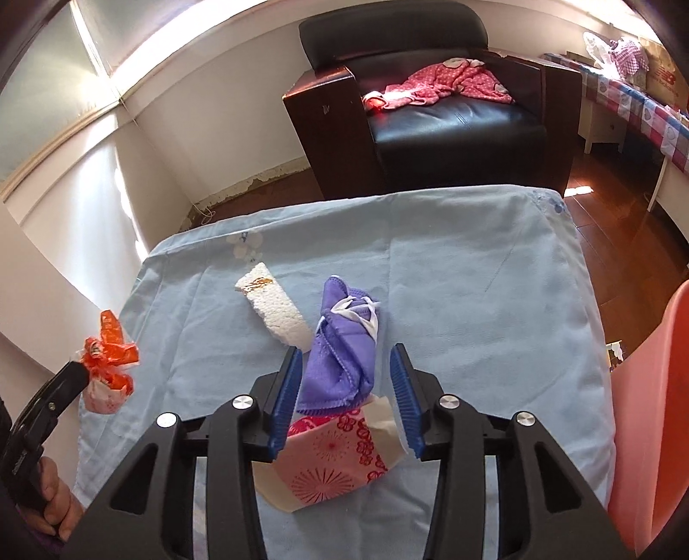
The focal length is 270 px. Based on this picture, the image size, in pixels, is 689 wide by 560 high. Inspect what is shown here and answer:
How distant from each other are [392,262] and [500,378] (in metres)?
0.115

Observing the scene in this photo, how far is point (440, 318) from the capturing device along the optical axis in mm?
166

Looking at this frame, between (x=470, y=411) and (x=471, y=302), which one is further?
(x=471, y=302)

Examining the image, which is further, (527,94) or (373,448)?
(527,94)

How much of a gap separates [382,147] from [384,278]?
0.547m

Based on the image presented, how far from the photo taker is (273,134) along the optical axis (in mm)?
1200

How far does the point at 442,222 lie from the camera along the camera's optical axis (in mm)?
203

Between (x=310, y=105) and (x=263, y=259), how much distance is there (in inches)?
19.13

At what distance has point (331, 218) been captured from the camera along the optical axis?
0.235 metres

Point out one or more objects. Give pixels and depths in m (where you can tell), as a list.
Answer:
- pink bin [655,409]
- pink flowered paper box [340,457]: 0.107 m
- black armchair [452,112]: 0.622 m

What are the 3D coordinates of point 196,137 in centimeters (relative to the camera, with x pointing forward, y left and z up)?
(111.1, 81.3, 79.3)

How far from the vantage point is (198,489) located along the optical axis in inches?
5.10

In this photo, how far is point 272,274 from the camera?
234 mm

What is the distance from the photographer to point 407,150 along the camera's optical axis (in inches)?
23.99

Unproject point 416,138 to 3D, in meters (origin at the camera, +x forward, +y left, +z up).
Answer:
(0.596, -0.183, 0.376)

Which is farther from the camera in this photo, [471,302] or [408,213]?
[408,213]

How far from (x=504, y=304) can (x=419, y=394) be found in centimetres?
11.2

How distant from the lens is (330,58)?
770 mm
